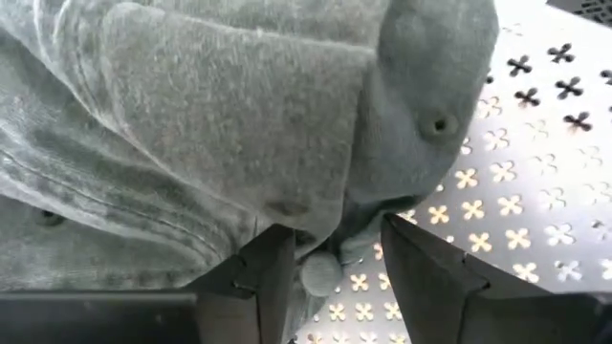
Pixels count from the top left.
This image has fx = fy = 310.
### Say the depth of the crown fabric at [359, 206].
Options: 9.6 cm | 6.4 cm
9.6 cm

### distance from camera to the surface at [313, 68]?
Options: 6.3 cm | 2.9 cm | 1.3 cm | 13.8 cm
6.3 cm

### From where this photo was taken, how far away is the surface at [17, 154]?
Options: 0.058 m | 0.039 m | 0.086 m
0.086 m

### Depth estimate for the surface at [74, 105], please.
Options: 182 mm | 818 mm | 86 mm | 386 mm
86 mm

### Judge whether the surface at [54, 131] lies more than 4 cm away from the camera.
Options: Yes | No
Yes

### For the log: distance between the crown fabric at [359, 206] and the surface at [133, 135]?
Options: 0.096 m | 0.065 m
0.065 m

